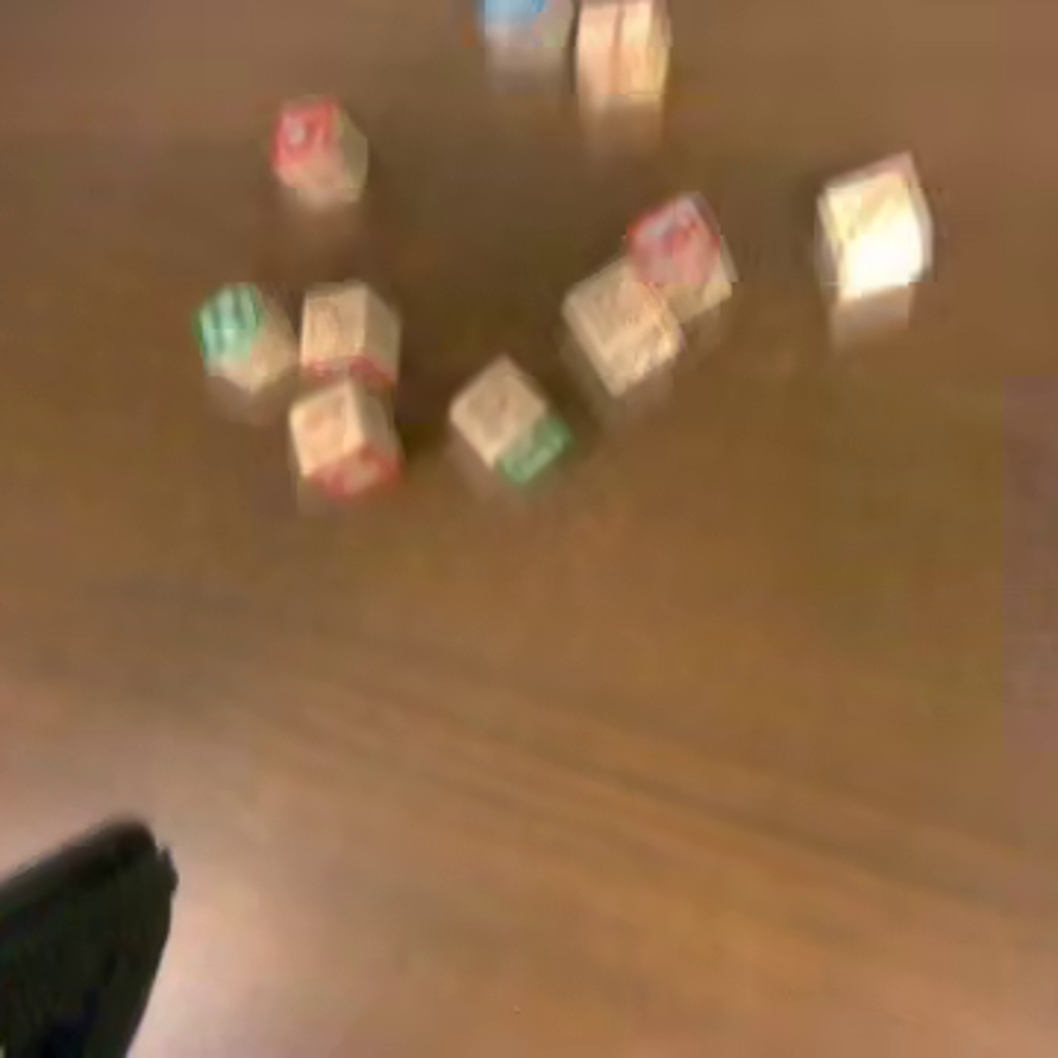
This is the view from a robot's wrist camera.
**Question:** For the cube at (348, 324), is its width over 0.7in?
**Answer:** yes

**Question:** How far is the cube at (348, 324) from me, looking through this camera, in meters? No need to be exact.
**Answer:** 0.39m

